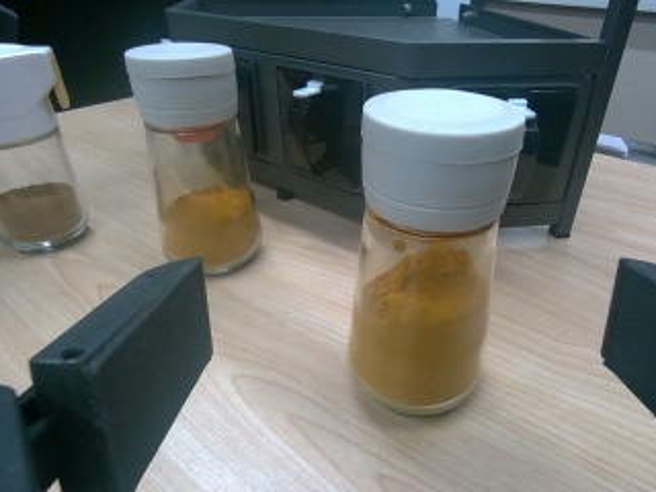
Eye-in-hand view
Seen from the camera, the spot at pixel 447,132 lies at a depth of 15.3 cm.
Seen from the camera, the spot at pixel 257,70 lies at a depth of 39.5 cm.
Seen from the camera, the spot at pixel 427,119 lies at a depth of 16.2 cm.
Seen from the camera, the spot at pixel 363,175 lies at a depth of 18.8 cm.
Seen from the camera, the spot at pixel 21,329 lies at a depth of 29.9 cm.
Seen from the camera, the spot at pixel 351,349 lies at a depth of 24.1 cm.
